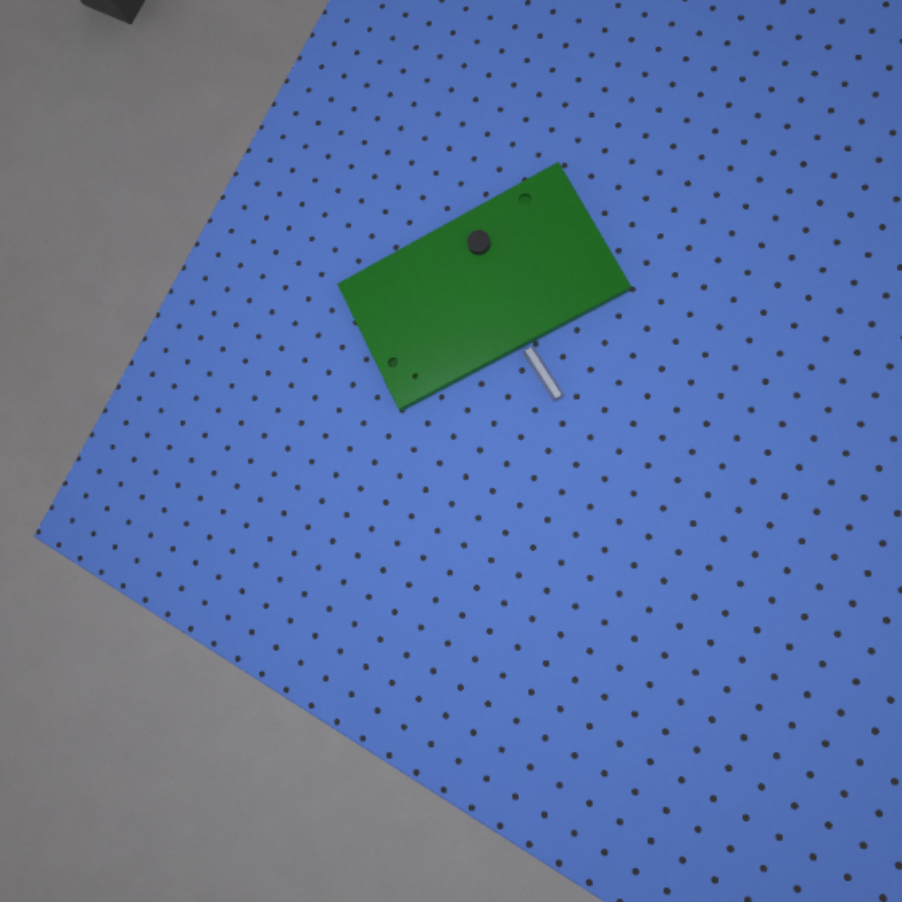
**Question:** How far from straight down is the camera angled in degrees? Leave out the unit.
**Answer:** 12

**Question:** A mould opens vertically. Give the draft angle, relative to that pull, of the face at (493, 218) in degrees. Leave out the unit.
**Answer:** 90

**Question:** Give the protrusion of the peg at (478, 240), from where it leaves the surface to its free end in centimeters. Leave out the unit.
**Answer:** 0.7

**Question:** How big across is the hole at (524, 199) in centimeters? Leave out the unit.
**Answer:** 1.0

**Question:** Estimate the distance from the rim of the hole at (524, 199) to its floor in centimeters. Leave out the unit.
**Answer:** 0.4

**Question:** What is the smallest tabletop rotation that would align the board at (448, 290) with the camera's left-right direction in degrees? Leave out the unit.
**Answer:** 26

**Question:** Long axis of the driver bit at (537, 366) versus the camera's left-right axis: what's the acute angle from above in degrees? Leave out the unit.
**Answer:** 59

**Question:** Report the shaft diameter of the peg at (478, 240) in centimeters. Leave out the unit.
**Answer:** 1.7

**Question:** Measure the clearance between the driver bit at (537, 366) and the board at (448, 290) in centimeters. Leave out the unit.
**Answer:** 0.4

